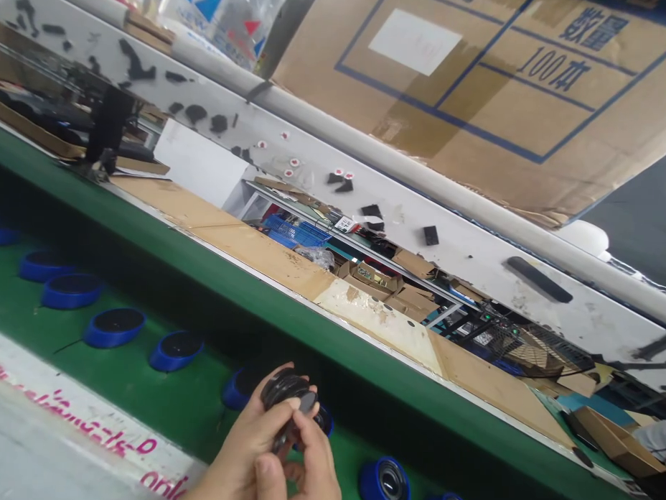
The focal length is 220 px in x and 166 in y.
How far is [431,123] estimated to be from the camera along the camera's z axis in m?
0.125

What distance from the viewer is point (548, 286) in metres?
0.126

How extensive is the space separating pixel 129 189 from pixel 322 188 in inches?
37.96

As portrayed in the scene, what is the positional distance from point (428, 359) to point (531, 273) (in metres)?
0.762

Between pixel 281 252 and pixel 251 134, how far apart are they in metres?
0.790

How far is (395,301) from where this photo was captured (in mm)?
2028

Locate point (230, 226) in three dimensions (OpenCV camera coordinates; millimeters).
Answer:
(-399, -122, 895)

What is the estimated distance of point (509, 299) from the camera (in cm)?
13.4

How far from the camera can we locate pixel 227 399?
13.52 inches

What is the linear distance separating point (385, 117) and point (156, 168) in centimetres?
128.9

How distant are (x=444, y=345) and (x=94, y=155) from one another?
4.803 feet

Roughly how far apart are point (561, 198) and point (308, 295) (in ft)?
2.188

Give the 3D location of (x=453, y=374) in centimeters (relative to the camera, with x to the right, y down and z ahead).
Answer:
(38.6, 53.0, 71.1)

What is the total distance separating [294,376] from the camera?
0.994 feet

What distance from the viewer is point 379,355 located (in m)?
0.601

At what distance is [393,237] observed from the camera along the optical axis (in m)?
0.140

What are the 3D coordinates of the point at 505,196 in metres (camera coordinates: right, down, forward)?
(0.100, -0.041, 0.125)

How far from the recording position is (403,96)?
0.126 metres
